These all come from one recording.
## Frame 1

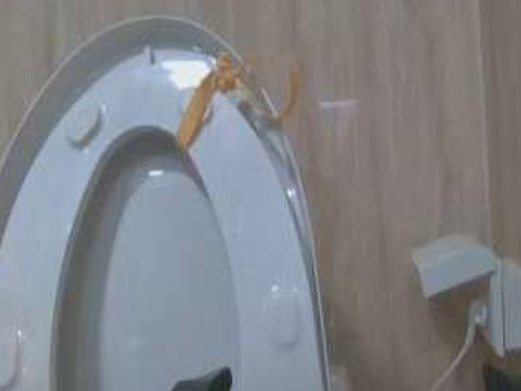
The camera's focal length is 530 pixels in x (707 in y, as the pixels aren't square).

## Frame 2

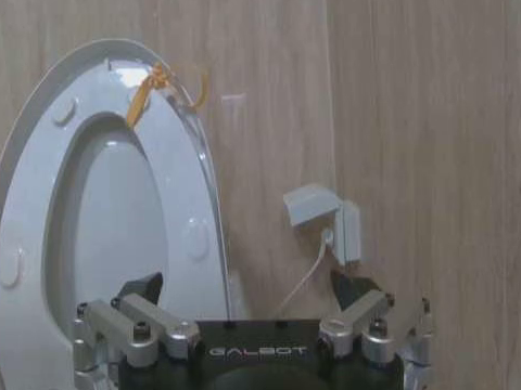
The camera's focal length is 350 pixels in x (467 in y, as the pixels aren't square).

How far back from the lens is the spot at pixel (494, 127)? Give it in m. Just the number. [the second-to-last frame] 0.79
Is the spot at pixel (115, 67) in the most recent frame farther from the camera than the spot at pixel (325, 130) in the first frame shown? no
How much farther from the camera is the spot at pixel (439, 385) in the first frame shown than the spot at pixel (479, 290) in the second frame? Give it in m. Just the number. 0.43
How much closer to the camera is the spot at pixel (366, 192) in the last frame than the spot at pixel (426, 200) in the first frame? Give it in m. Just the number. 0.13
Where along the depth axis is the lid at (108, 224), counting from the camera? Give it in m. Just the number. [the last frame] 0.59
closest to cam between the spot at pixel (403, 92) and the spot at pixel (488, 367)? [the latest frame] spot at pixel (488, 367)
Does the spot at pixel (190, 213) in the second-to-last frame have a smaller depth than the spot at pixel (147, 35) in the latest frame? yes
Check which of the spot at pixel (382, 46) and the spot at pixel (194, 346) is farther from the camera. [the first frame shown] spot at pixel (382, 46)
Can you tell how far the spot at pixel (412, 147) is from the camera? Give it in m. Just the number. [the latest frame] 0.54
